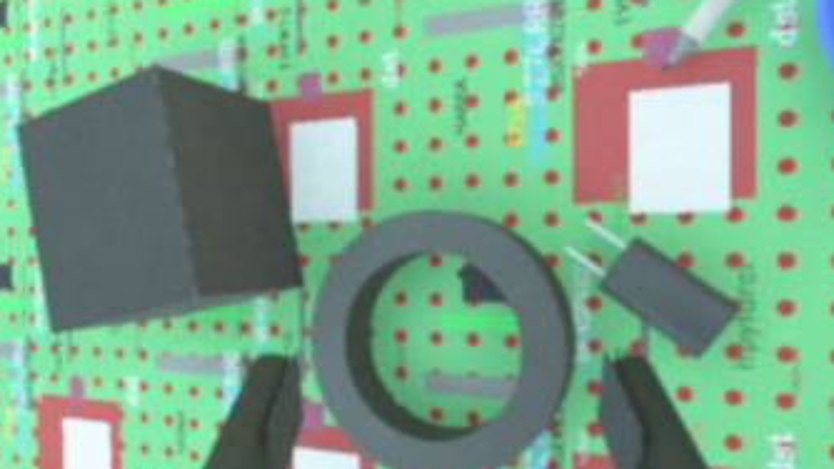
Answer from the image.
The approach-axis offset between the TCP and the box at column 156, row 200 is 0.080 m.
In the end effector's own frame, reaching the charger at column 665, row 295 takes a move of 0.077 m to the right, 0.003 m up and 0.053 m forward.
The approach-axis offset between the TCP and the roll of tape at column 360, row 375 is 0.083 m.
The lateral offset of the roll of tape at column 360, row 375 from the gripper fingertips is 0.036 m to the left.
